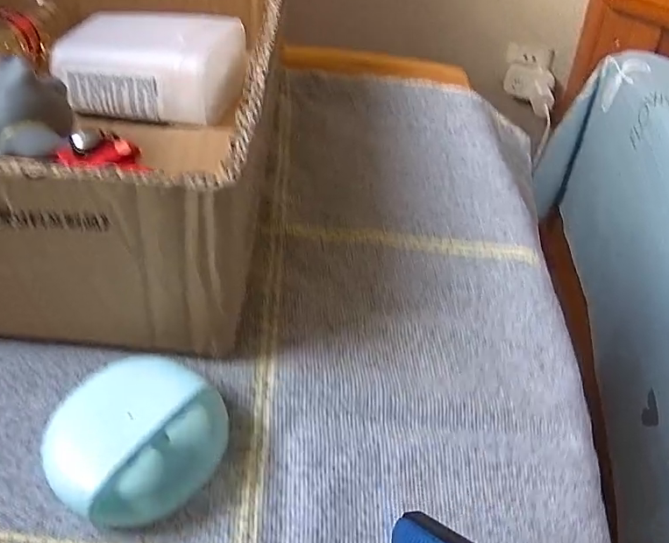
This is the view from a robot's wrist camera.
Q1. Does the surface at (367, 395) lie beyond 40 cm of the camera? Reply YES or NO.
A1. NO

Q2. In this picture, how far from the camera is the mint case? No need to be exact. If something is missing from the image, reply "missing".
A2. Approximately 17 cm

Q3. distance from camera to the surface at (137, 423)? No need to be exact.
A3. Approximately 18 cm

